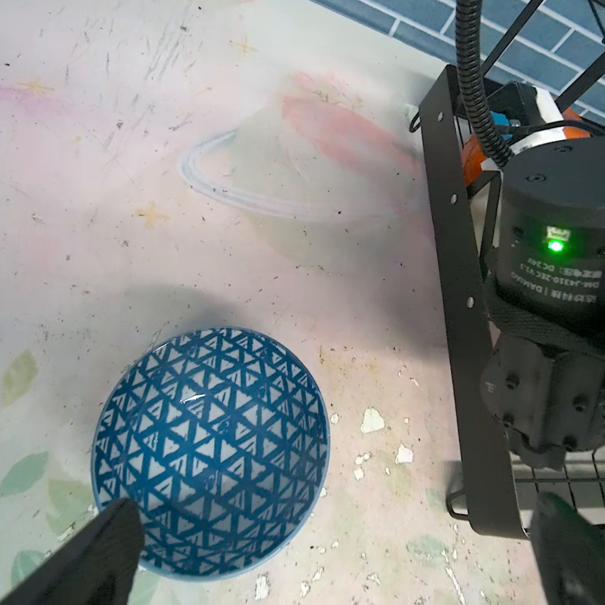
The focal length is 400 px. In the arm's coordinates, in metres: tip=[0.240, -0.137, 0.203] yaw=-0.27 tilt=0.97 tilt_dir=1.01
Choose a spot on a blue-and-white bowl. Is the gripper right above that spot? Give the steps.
Blue-and-white bowl: at (210, 438)
Where the gripper would land: (223, 488)
Error right in the image ≈ -0.009 m
Error up in the image ≈ 0.026 m
Image right, in the arm's axes = (cos(yaw), sin(yaw)) = (cos(-0.27), sin(-0.27)) = (0.964, -0.267)
Image up, in the arm's axes = (-sin(yaw), cos(yaw)) = (0.267, 0.964)
Move = error right × image right + error up × image up = -0.009 × (0.964, -0.267) + 0.026 × (0.267, 0.964) = (-0.002, 0.027) m
Target = tip + move = (0.240, -0.137) + (-0.002, 0.027) = (0.238, -0.110) m
Length of the move = √((-0.002)² + 0.027²) = 0.027 m
Lined up (within 0.02 m)? 0.027 ≥ 0.02, so no
